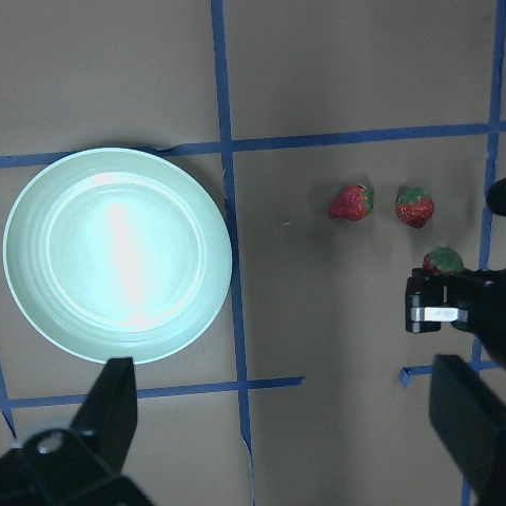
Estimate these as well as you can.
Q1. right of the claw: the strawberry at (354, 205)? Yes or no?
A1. yes

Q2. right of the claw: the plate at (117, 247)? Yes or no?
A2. no

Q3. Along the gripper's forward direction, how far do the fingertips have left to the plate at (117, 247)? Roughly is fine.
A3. I'd say 11in.

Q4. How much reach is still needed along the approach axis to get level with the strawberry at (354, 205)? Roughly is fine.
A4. The strawberry at (354, 205): 11in.

